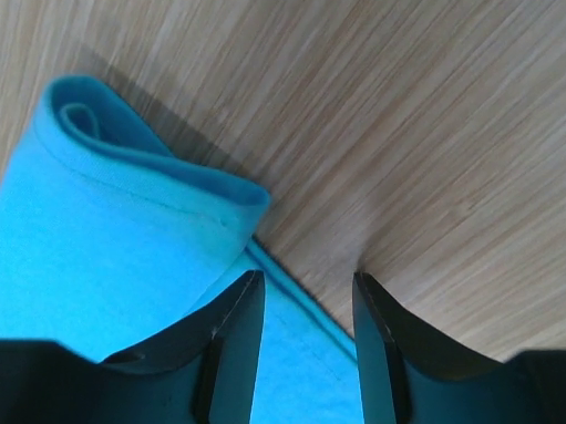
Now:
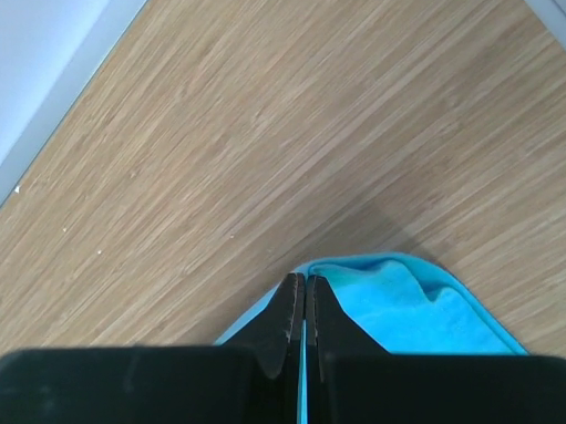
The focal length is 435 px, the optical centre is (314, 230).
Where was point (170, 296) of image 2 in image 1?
out of view
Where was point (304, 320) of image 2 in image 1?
on the gripper
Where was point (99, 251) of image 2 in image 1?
out of view
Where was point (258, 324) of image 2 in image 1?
on the gripper
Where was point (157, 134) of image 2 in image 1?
out of view
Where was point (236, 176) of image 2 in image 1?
out of view
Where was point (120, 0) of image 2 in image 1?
out of view
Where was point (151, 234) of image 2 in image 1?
out of view
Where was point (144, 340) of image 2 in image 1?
out of view
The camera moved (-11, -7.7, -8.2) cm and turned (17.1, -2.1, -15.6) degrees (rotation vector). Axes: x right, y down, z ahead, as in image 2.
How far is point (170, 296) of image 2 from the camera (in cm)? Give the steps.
In image 1: out of view, so can't triangulate
Depth by eye: about 29.4 cm
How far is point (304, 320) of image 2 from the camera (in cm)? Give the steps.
In image 1: it moves with the camera, so can't triangulate
Depth by eye: about 10.1 cm
